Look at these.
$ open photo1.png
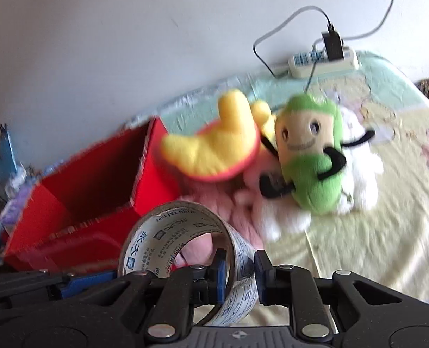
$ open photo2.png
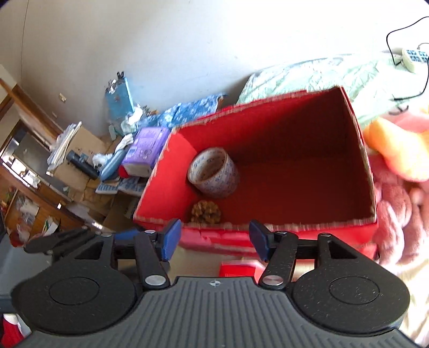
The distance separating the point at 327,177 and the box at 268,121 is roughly thirteen centimetres.
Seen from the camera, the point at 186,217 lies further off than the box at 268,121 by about six centimetres.
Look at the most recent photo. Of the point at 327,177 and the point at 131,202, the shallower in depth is the point at 327,177.
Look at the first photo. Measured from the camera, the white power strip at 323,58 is fifty-three centimetres away.
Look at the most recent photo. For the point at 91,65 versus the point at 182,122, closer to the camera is the point at 182,122.
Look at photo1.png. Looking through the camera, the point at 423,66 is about fifty-seven centimetres away.
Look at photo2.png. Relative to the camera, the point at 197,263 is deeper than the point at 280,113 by four centimetres.
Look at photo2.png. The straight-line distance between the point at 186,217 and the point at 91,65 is ninety-nine centimetres.
